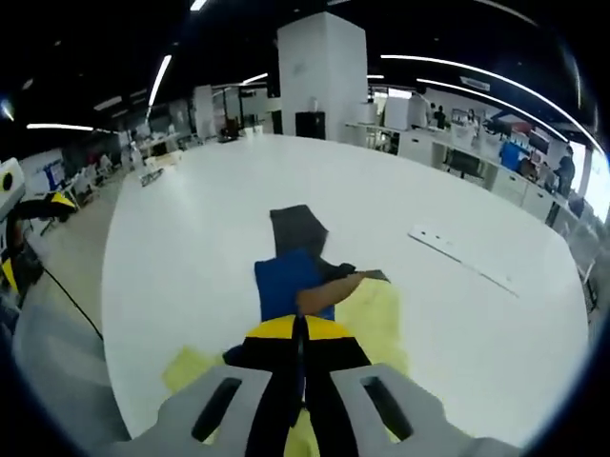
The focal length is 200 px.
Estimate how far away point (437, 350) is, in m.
0.17
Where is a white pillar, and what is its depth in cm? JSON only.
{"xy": [337, 57], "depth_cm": 201.6}
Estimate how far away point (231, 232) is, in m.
0.40
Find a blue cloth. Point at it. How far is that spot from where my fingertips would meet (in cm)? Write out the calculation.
Where the fingertips would meet: pixel (318, 311), depth ≈ 12.8 cm
Blue cloth: pixel (289, 273), depth ≈ 29.2 cm
Forward = object depth - fingertip depth = 29.2 - 12.8 = 16.4 cm
Right of the fingertips ≈ -2.9 cm
Down from the fingertips ≈ 1.1 cm
Total distance = √(forward² + right² + down²) = √(16.4² + (-2.9)² + 1.1²) = 16.7 cm
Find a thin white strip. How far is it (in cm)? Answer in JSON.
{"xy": [443, 85], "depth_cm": 407.7}
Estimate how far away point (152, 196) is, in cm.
61.1
